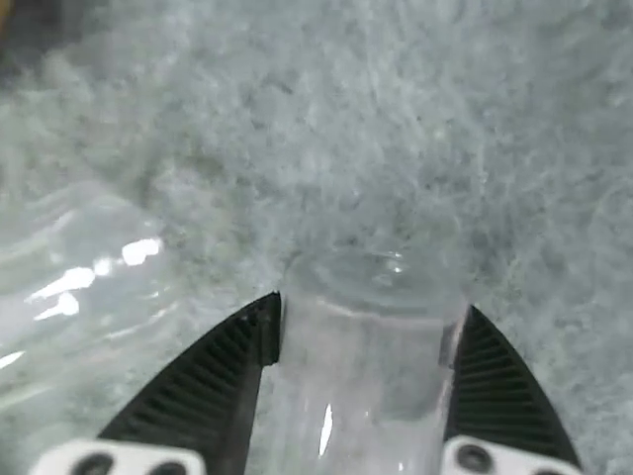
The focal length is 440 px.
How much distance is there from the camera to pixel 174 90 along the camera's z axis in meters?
0.116

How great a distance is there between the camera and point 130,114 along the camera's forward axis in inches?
4.58

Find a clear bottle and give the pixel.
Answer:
(361,397)

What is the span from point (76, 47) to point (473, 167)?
108 mm

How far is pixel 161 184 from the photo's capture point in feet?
0.398

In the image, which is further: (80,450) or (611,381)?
(611,381)

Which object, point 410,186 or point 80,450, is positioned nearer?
point 80,450

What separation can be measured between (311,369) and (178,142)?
0.073 m

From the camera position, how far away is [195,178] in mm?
121

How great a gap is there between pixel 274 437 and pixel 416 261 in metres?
0.069

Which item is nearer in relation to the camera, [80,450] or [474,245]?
[80,450]

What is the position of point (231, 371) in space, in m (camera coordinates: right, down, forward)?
(-0.021, 0.030, 0.099)

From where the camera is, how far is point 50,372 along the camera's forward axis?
133 millimetres

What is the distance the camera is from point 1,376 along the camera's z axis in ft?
0.434

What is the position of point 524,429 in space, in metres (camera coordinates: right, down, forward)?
(0.037, 0.036, 0.084)

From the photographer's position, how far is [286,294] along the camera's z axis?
129 mm

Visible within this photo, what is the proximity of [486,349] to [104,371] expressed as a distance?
109 millimetres

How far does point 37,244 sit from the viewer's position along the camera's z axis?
0.123 meters
